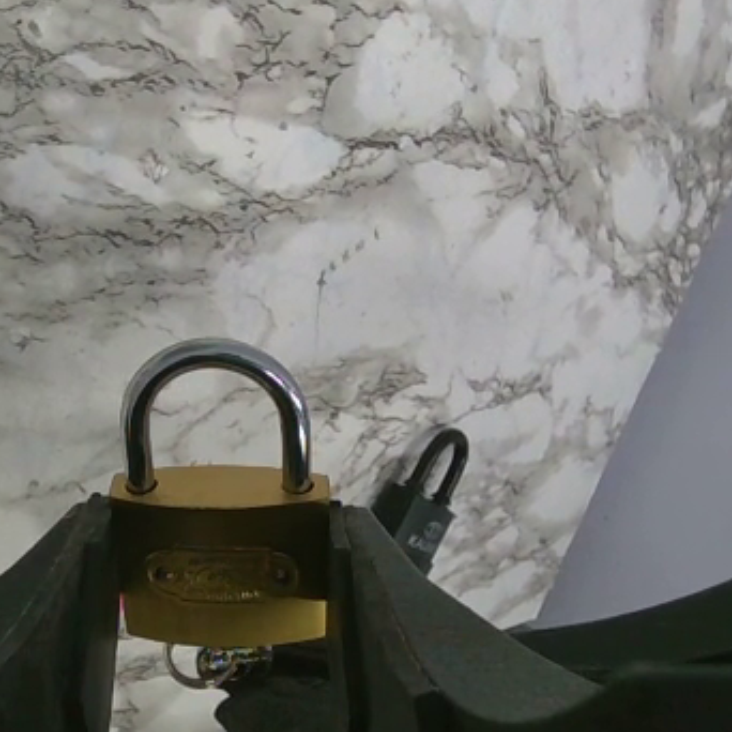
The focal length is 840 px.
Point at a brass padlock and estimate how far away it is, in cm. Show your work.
Location: (221, 544)
Endpoints: (221, 341), (221, 647)
Span in pixels = 647 - 341 = 306 px
Physical span ≈ 5.2 cm
Depth = focal length · physical span / span in pixels = 840 · 5.2 / 306 = 14.3 cm
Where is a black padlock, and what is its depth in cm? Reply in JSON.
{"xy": [416, 519], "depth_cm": 44.1}
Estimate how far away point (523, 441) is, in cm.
54.1
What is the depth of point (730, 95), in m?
0.53
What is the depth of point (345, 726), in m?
0.10
